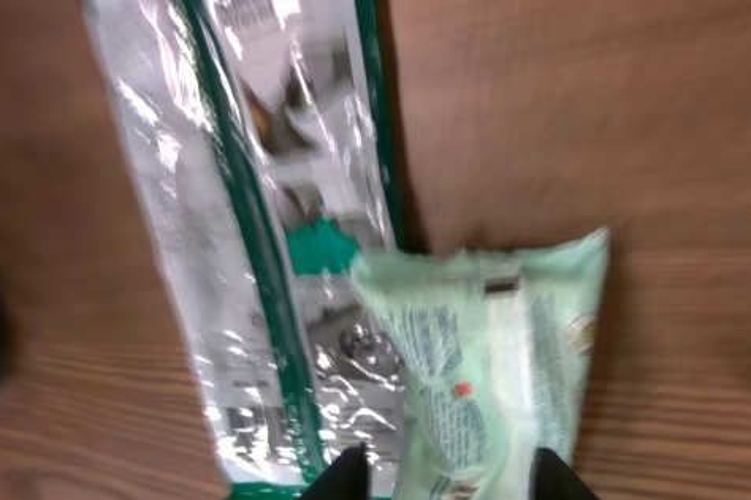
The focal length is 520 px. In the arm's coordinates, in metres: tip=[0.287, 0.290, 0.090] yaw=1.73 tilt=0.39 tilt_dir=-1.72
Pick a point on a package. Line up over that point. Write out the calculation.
Package: pixel (244, 81)
Where the gripper would land: (532, 338)
Gap right in the image ≈ -0.118 m
Gap up in the image ≈ 0.076 m
Image right, in the arm's axes = (cos(yaw), sin(yaw)) = (cos(1.73), sin(1.73)) = (-0.159, 0.987)
Image up, in the arm's axes = (-sin(yaw), cos(yaw)) = (-0.987, -0.159)
Move = gap right * image right + gap up * image up = -0.118 * (-0.159, 0.987) + 0.076 * (-0.987, -0.159) = (-0.056, -0.129) m
New position = tip + move = (0.287, 0.290) + (-0.056, -0.129) = (0.231, 0.161) m
Length of the move = sqrt((-0.056)^2 + (-0.129)^2) = 0.141 m
Already lined up (within 0.02 m)? 0.141 >= 0.02, so no
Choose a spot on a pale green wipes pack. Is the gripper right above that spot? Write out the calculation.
Pale green wipes pack: pixel (484, 315)
Where the gripper would land: (532, 338)
Gap right in the image ≈ -0.014 m
Gap up in the image ≈ 0.006 m
Image right, in the arm's axes = (cos(yaw), sin(yaw)) = (cos(1.73), sin(1.73)) = (-0.159, 0.987)
Image up, in the arm's axes = (-sin(yaw), cos(yaw)) = (-0.987, -0.159)
Move = gap right * image right + gap up * image up = -0.014 * (-0.159, 0.987) + 0.006 * (-0.987, -0.159) = (-0.004, -0.015) m
New position = tip + move = (0.287, 0.290) + (-0.004, -0.015) = (0.283, 0.275) m
Length of the move = sqrt((-0.004)^2 + (-0.015)^2) = 0.016 m
Lined up (within 0.02 m)? 0.016 < 0.02, so yes
